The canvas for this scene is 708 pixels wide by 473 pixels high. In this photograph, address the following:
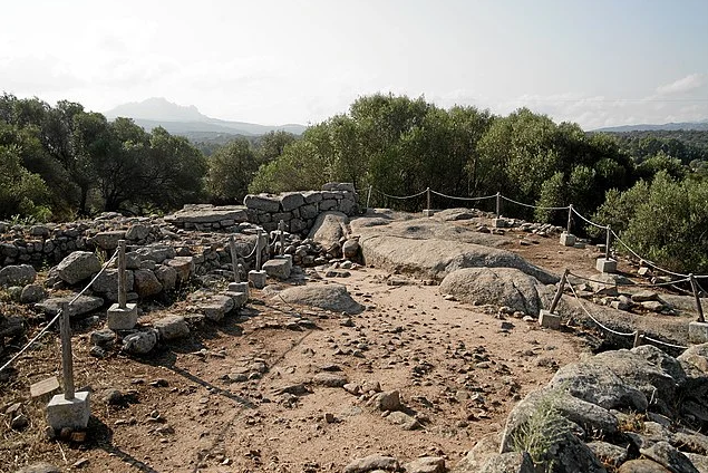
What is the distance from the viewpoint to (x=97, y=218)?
1359 cm

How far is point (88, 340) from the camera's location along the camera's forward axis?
6.83 m

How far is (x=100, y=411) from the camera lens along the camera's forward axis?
212 inches

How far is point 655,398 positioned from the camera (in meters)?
5.33

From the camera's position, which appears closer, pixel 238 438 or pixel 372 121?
pixel 238 438

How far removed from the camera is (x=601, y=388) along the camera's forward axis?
503 centimetres

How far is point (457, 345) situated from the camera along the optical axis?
802 centimetres

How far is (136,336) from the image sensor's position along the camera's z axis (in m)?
6.73

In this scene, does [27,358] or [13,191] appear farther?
[13,191]

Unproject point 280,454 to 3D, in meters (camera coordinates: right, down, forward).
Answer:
(-0.70, 2.06, 4.84)

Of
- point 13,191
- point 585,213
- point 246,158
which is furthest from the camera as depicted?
point 246,158

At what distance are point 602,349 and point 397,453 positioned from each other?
5.54 metres

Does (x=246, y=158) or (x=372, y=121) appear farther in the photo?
(x=246, y=158)

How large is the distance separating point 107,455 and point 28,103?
31.2 metres

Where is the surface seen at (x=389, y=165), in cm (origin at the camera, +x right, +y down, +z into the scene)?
(158, -314, 2268)

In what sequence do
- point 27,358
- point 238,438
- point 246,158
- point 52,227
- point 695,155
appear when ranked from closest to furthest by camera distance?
point 238,438
point 27,358
point 52,227
point 246,158
point 695,155

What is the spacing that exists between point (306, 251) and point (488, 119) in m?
17.1

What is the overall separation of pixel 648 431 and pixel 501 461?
1915 mm

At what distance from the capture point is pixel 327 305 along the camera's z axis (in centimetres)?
946

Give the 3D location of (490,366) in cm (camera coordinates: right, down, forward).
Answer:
(191, 182, 718)

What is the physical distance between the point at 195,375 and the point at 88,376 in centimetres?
121

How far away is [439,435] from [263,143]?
119 feet

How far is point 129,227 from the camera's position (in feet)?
39.6
